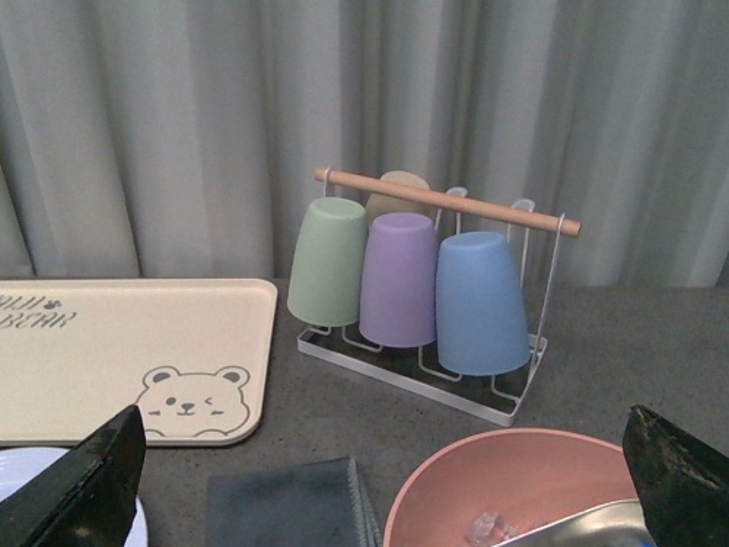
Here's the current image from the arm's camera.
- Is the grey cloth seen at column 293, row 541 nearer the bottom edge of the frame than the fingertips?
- Yes.
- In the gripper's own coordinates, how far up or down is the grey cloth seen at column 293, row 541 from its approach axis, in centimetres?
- 28.7 centimetres down.
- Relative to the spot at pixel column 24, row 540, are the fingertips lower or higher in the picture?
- Higher.
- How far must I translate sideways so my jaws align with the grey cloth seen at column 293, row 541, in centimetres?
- 3.1 centimetres to the left.
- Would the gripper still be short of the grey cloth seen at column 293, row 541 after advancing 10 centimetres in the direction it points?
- Yes.
